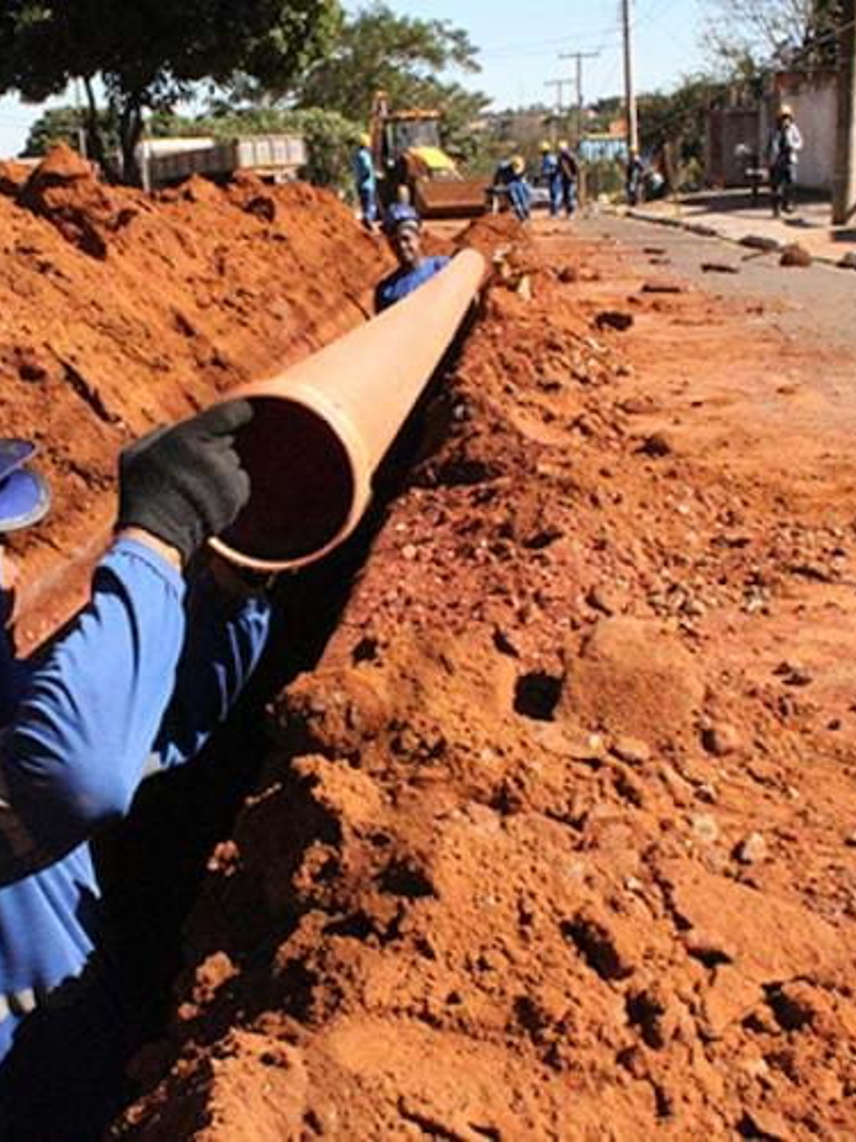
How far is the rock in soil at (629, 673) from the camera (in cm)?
317.8
